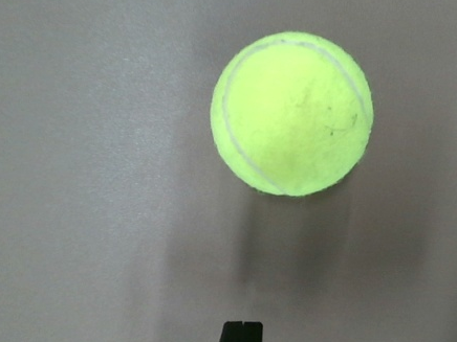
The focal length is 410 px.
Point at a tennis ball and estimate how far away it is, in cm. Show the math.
Position in the image: (290, 108)
Endpoints: (291, 32), (291, 196)
Apparent size = 196 - 32 = 164 px
Physical size ~ 6.3 cm
Depth = focal length * physical size / apparent size = 410 * 6.3 / 164 = 15.8 cm
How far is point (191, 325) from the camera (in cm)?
20.5
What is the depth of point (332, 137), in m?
0.154
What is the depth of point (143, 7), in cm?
18.8
